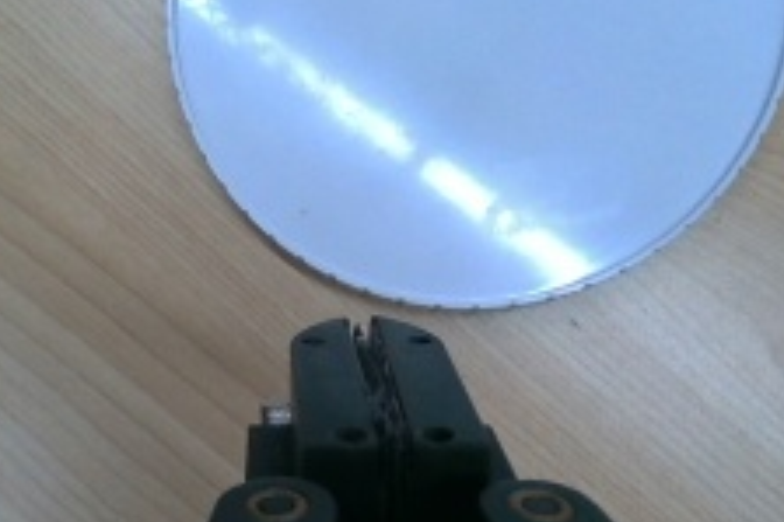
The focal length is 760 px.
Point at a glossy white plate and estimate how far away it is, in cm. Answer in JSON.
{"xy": [481, 92], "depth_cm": 21.0}
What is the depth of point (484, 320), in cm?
22.0
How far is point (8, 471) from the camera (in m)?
0.238
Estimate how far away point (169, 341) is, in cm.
23.1
